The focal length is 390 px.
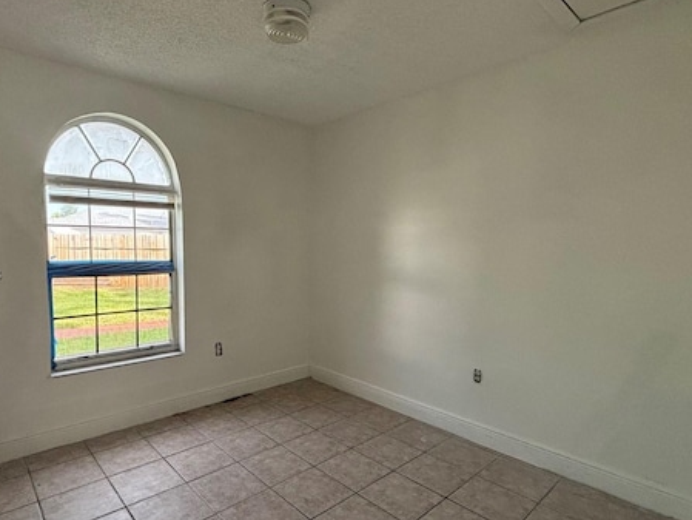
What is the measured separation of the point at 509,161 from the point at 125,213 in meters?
2.76

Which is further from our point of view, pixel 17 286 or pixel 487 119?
pixel 487 119

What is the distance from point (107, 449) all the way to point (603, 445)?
3074 mm

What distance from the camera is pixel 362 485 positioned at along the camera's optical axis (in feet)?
7.34

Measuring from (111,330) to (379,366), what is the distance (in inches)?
87.3

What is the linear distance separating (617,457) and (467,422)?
844 mm

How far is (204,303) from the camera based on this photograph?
3.20m

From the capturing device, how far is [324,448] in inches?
103

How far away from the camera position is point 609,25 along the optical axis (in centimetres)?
236

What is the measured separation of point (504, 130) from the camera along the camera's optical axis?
2.75 metres

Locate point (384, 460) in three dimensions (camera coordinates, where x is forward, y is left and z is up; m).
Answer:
(2.52, -0.23, -1.30)

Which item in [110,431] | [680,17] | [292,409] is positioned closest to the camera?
[680,17]

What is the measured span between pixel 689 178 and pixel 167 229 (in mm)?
3281

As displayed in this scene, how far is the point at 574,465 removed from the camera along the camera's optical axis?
2466 mm

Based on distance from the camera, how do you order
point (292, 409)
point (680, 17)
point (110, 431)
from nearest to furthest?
1. point (680, 17)
2. point (110, 431)
3. point (292, 409)

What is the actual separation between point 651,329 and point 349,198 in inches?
91.2

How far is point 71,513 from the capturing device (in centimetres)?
180

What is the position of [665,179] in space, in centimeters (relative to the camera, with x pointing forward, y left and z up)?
(223, -159, 40)

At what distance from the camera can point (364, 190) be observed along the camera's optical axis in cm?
355

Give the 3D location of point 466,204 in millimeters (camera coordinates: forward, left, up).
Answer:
(2916, -816, 384)

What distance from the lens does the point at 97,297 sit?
267 centimetres

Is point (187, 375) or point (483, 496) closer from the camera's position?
point (483, 496)

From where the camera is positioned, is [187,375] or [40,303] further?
[187,375]
